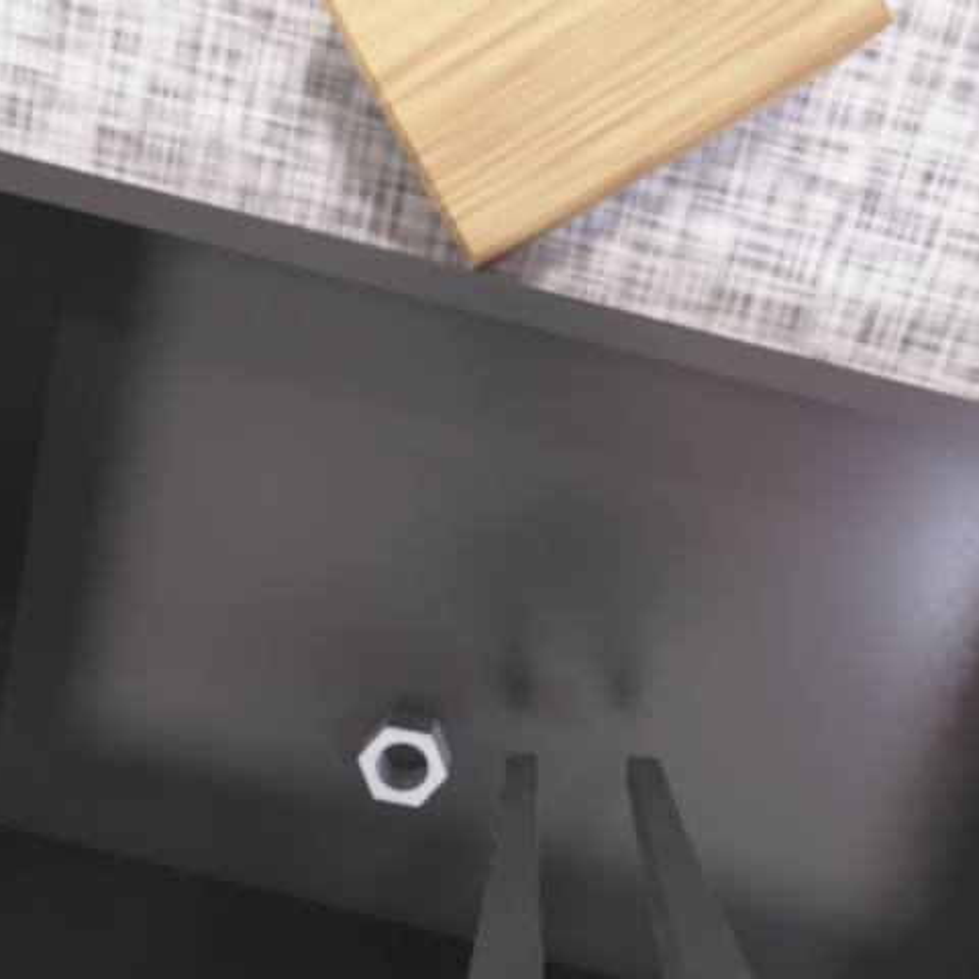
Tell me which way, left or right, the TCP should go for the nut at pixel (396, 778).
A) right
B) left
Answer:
B)
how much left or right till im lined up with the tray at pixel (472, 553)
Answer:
1.8 centimeters to the left
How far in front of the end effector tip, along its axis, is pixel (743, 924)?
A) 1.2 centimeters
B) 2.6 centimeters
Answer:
A)
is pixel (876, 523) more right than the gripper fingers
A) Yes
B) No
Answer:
A)
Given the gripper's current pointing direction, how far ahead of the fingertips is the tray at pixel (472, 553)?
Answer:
1.4 centimeters
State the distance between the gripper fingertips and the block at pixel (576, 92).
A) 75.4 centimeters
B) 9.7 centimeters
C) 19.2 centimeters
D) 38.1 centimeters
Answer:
B)
